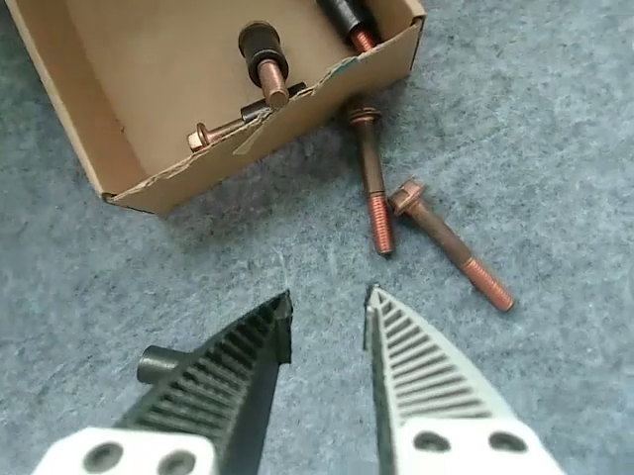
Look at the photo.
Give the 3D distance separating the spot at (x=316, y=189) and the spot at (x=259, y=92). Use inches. 2.4 in
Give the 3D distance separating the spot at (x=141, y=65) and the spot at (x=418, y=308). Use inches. 7.6 in
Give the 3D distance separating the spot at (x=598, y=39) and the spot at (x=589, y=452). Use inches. 7.7 in
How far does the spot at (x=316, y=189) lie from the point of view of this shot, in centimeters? 22.7 cm
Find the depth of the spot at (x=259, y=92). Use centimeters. 23.4 cm
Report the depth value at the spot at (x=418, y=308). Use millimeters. 216 mm
